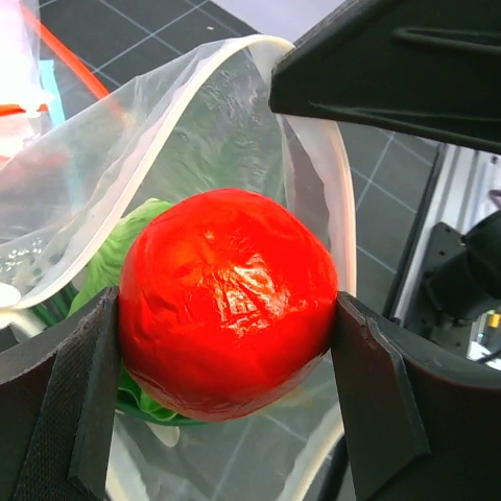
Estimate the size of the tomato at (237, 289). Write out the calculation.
Physical span ≈ 7.2 cm
Opposite edges: (143, 388), (300, 223)
Span in the image = √((300 - 143)² + (388 - 223)²) = 228 px
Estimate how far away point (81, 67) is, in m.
0.429
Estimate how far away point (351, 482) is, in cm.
31.6
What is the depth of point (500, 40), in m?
0.101
